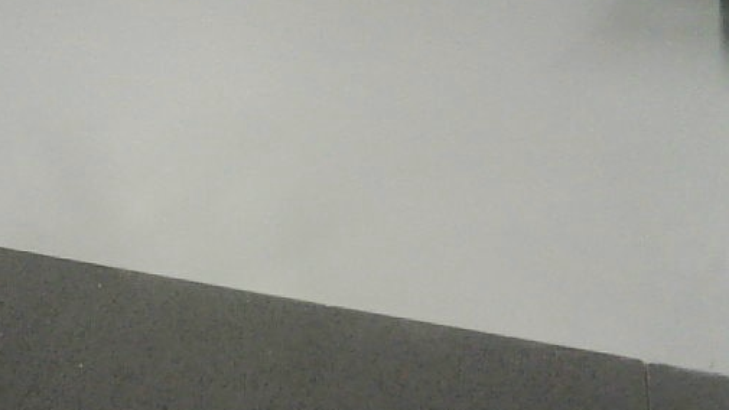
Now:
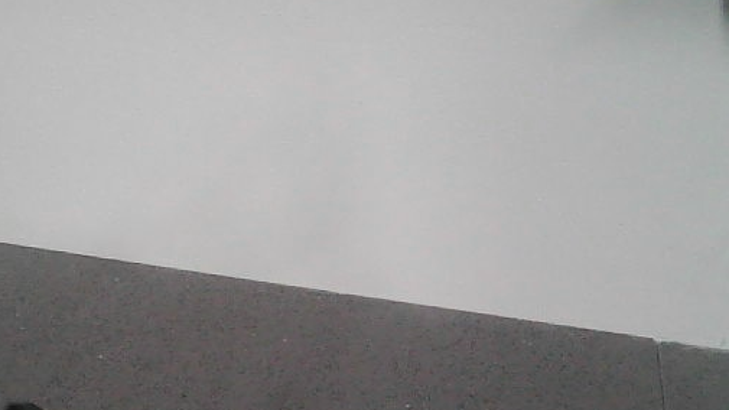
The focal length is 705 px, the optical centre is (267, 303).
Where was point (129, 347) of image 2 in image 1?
[110, 356]
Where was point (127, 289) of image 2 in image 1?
[110, 295]
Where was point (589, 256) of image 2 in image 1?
[579, 275]
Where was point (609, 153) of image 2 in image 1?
[602, 173]
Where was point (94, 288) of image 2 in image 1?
[76, 293]
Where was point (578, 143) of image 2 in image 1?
[571, 162]
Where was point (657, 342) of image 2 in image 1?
[645, 364]
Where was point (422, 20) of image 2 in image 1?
[416, 33]
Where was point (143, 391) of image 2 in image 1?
[123, 403]
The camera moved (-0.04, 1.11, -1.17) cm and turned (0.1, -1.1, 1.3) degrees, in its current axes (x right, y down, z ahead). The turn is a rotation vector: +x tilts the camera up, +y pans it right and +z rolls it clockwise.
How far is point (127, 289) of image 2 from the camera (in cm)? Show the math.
In image 1: (110, 295)
Lens distortion: small
Without the rotation = (110, 295) rotated by (-0.1, 1.1, -1.3) degrees = (124, 300)
Shift in y = 300 - 289 = 11 px
Pixels from centre = 300 - 303 = -3 px
Depth = (focal length * move down - pixels from centre * move ahead) / shift = (705 * 1.11 - (-3) * (-1.17)) / 11 = (782.55 - 3.51) / 11 = 779.04 / 11 = 70.8 cm
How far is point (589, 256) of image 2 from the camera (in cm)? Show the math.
In image 1: (579, 275)
Lens distortion: small
Without the rotation = (579, 275) rotated by (-0.1, 1.1, -1.3) degrees = (595, 269)
Shift in y = 269 - 256 = 13 px
Pixels from centre = 269 - 303 = -34 px
Depth = (focal length * move down - pixels from centre * move ahead) / shift = (705 * 1.11 - (-34) * (-1.17)) / 13 = (782.55 - 39.78) / 13 = 742.77 / 13 = 57.1 cm
